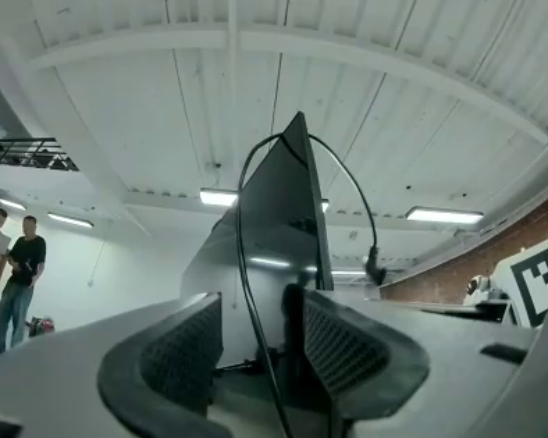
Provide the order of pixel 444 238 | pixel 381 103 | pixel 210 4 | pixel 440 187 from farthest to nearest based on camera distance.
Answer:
1. pixel 444 238
2. pixel 440 187
3. pixel 381 103
4. pixel 210 4

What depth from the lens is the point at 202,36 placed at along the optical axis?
83.8cm

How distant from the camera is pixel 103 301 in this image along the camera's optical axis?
2942 millimetres

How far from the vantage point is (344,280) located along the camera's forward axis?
224.35 inches

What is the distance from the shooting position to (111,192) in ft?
7.445

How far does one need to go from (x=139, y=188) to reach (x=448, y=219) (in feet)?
13.048

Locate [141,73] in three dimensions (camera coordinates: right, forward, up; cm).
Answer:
(-98.4, 116.0, 106.0)

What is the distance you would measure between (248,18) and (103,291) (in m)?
4.326

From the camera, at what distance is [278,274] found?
23.1 cm

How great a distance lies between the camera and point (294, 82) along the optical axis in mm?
1282

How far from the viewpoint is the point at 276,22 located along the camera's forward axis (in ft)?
3.033

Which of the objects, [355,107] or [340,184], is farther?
[340,184]

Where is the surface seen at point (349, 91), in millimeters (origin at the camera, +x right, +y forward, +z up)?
(560, 1307, 913)

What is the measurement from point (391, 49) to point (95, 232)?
5127 mm

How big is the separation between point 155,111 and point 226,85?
0.693 m

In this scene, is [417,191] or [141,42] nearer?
[141,42]

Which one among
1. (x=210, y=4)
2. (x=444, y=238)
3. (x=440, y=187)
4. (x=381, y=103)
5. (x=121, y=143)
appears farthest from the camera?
(x=444, y=238)

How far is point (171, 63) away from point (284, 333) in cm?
166.3

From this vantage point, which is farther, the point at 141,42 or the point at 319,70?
the point at 319,70

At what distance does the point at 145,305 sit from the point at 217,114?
3244 mm

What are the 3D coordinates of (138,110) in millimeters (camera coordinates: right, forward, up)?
(-1173, 1460, 915)

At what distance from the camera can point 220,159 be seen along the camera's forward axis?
199.8cm

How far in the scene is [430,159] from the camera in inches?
71.96
